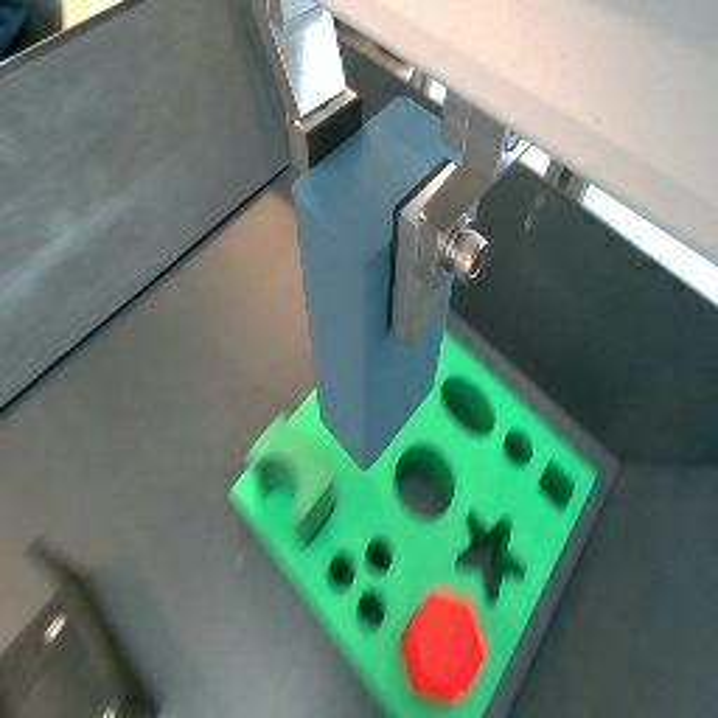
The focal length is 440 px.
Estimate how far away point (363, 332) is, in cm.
13.7
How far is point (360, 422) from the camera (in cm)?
17.0
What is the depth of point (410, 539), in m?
0.36
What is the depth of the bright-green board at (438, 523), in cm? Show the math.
Real size ≈ 24.4 cm
Edges: (314, 614), (556, 437)
Size in the image = √((556 - 314)² + (614 - 437)²) = 300 px
Distance from the camera = focal length × real size / size in the image = 440 × 24.4 / 300 = 35.8 cm
